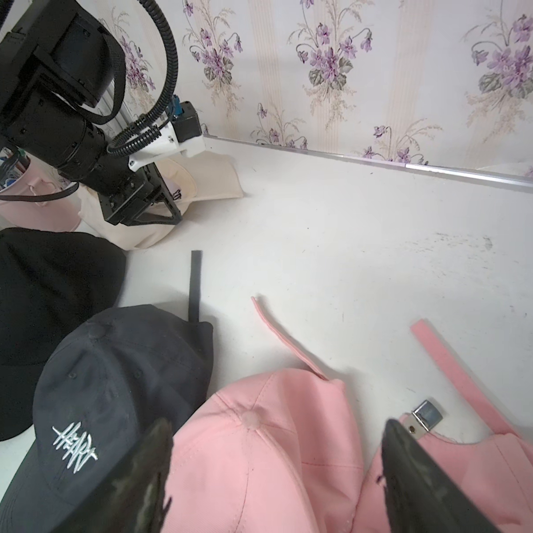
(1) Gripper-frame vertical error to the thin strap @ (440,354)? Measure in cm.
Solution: 12.6 cm down.
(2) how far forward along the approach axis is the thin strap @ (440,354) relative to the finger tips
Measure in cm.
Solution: Around 17.6 cm.
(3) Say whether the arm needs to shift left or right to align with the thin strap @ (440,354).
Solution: Right.
